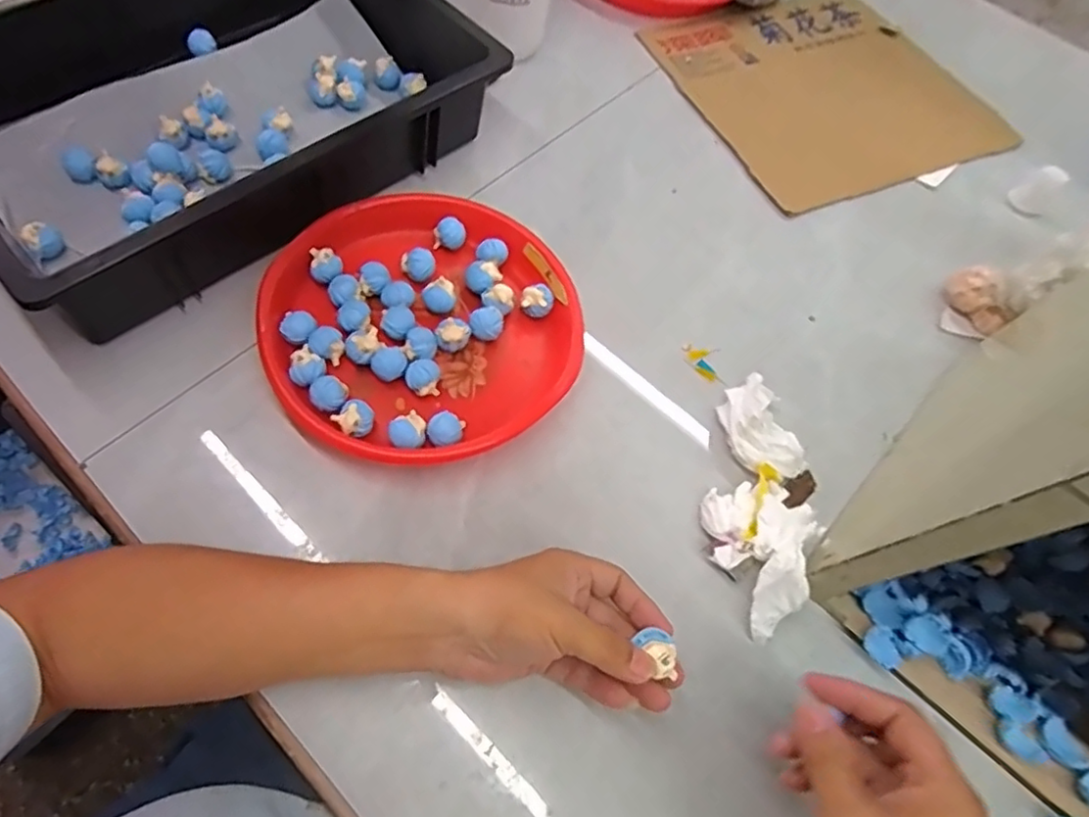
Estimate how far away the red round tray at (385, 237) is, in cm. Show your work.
Opposite edges: (254, 329), (585, 329)
Real span ≈ 27.5 cm
Apparent span = 585 - 254 = 331 px
Focal length ≈ 620 px
Distance from the camera = focal length × real span / apparent span = 620 × 27.5 / 331 = 51.5 cm
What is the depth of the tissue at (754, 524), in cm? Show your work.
Opposite edges: (727, 388), (781, 620)
Real span ≈ 18.0 cm
Apparent span = √((781 - 727)² + (620 - 388)²) = 238 px
Distance from the camera = focal length × real span / apparent span = 620 × 18.0 / 238 = 46.9 cm
